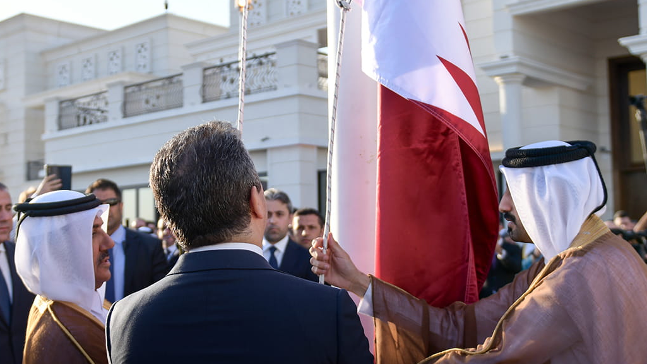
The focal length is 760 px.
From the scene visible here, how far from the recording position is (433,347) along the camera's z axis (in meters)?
2.59

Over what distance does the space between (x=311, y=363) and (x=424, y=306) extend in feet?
3.36

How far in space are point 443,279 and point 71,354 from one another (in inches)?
52.5

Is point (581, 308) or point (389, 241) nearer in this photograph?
point (581, 308)

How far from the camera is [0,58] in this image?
2399 centimetres

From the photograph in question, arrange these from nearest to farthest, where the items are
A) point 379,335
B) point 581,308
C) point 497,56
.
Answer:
point 581,308, point 379,335, point 497,56

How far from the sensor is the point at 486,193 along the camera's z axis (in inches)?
118

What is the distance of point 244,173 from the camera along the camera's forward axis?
5.82ft

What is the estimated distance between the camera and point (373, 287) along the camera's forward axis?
2569 millimetres

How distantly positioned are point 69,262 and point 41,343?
280 millimetres

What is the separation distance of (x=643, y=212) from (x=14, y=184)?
17420mm

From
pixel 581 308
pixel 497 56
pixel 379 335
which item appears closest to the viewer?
pixel 581 308

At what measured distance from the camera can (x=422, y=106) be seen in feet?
9.34

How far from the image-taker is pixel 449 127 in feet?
9.44

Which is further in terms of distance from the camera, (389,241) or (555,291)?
(389,241)

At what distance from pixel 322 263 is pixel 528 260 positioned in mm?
7770

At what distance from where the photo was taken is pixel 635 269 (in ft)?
7.43

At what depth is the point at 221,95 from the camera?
15.2m

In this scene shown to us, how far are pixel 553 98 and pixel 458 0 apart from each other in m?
11.9

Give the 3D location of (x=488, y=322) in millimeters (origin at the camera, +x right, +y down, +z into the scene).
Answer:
(563, 476, 2652)

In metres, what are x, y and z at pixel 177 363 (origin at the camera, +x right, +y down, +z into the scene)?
(-0.32, 0.40, 1.69)

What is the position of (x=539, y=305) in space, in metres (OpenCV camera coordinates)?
(0.61, 0.34, 2.19)

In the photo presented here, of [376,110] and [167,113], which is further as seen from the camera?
[167,113]
